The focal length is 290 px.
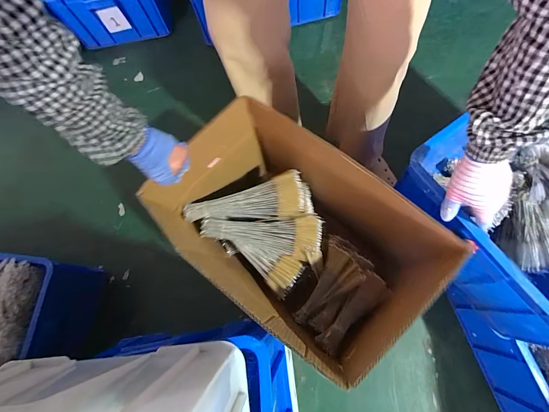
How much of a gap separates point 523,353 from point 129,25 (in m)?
1.643

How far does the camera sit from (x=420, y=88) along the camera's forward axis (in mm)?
1234

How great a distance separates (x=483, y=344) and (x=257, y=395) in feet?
2.201

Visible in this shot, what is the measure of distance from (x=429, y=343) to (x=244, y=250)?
1.897 feet

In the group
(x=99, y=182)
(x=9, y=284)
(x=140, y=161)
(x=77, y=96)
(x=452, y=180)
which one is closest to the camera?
(x=77, y=96)

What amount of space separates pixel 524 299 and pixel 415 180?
24.9cm

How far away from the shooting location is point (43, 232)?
1116 mm

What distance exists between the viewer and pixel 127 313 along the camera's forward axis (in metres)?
0.903

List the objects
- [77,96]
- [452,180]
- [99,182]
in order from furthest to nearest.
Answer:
[99,182]
[452,180]
[77,96]

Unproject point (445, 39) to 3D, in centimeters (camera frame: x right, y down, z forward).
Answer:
(68.4, -66.5, 117.3)

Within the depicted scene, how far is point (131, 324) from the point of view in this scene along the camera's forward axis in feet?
2.921

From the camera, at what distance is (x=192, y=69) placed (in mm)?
1271

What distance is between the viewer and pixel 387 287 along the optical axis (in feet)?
2.242

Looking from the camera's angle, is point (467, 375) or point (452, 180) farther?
point (467, 375)

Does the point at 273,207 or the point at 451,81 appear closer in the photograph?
the point at 273,207

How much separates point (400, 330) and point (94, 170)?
1.384 m

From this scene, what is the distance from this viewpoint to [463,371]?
0.784 meters

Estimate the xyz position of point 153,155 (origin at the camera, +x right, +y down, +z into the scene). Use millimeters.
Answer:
(-208, -87, 503)

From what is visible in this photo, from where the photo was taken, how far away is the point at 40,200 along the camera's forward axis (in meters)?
1.150

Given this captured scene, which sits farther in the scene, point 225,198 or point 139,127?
point 225,198

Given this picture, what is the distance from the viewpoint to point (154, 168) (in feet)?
1.694

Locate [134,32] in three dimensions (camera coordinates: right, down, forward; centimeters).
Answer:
(-58.3, -71.8, 121.7)

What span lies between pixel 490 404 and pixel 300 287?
1.842 ft
